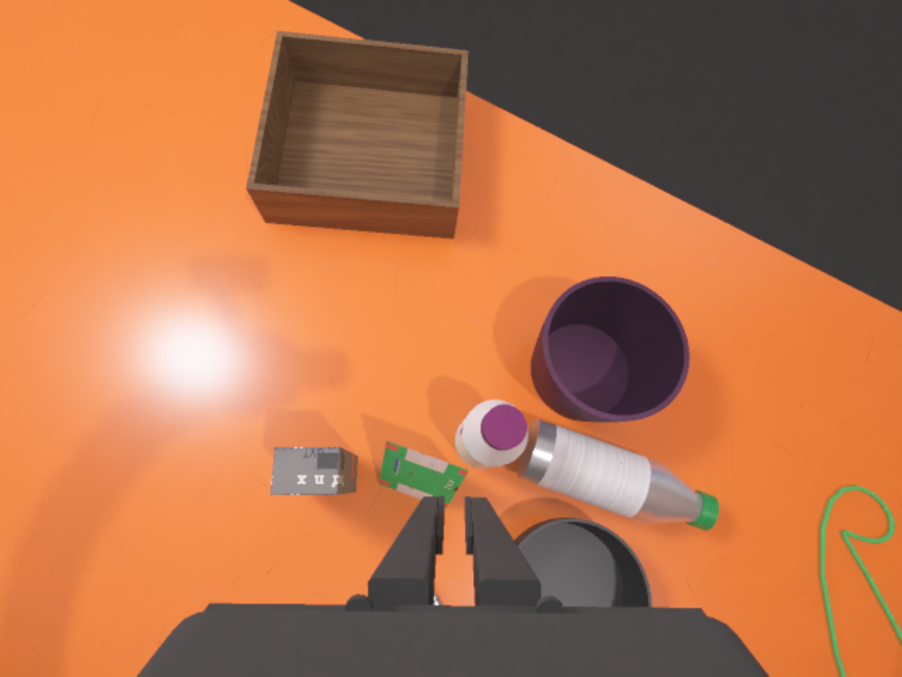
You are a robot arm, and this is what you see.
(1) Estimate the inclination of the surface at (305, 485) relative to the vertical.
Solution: About 89 degrees
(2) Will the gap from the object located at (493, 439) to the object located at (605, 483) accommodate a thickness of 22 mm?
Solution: No
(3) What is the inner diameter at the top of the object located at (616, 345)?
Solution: About 108 mm
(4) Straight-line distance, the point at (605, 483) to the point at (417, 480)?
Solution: About 149 mm
